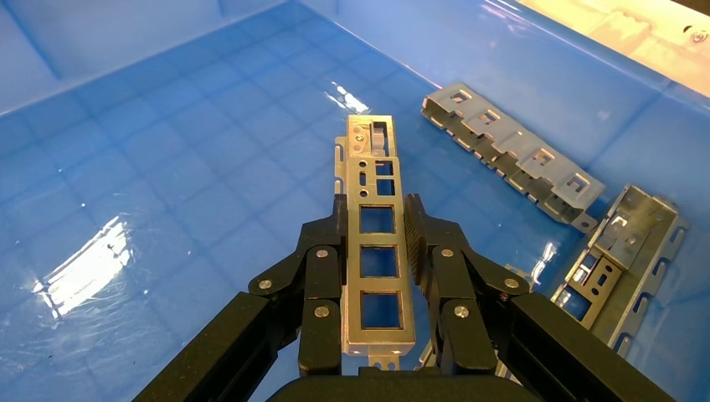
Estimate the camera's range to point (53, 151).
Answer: 8.8in
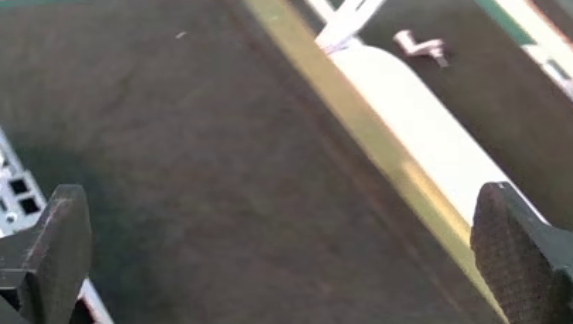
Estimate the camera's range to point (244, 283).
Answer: 14.2in
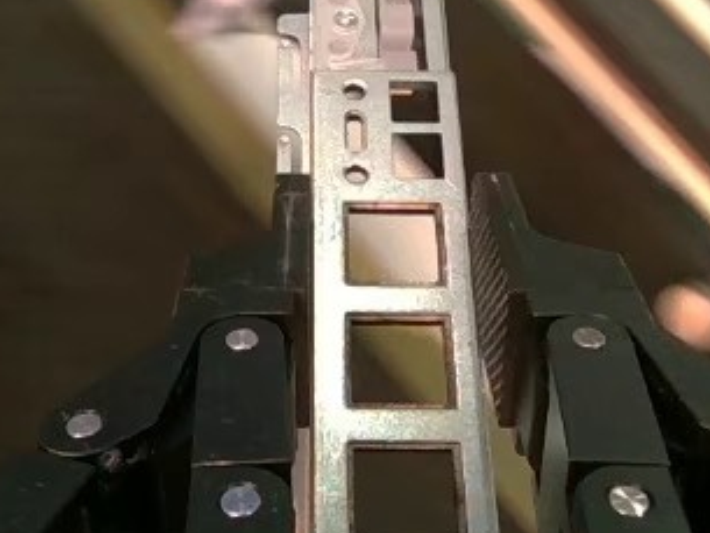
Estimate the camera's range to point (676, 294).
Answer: 58.1in
